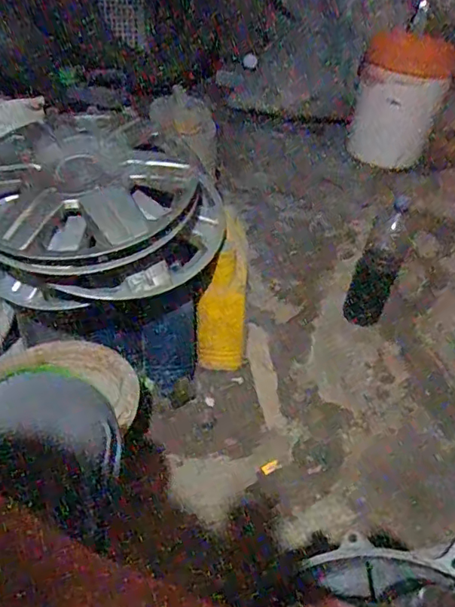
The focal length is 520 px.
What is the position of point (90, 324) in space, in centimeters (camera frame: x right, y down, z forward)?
(-23.2, 3.6, 86.6)

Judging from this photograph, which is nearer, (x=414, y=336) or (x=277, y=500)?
(x=277, y=500)

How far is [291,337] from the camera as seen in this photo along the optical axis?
44.36 inches

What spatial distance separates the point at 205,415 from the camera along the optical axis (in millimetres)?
967

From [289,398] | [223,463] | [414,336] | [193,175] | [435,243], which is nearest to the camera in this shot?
[193,175]

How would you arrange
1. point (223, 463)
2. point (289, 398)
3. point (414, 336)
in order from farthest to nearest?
point (414, 336) → point (289, 398) → point (223, 463)

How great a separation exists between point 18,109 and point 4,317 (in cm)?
32.7

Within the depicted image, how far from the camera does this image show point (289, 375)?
1.052 m

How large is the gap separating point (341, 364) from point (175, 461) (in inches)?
15.94

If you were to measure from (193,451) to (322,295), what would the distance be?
1.660 ft

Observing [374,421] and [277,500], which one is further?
[374,421]

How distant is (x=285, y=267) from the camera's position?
4.229 ft

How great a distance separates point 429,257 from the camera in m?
1.345

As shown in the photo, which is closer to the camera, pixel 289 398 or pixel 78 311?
pixel 78 311

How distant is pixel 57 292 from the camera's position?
2.531 ft

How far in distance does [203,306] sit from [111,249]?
0.273 metres

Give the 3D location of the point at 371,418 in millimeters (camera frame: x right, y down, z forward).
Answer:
(279, 221, 998)

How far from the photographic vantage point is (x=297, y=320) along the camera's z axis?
116.4 centimetres

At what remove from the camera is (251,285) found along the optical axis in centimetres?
124.2

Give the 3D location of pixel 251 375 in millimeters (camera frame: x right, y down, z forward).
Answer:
(49, 143, 1027)

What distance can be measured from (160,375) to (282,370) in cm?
25.4

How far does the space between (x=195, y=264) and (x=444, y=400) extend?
596 millimetres

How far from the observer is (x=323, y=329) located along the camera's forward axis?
45.01 inches
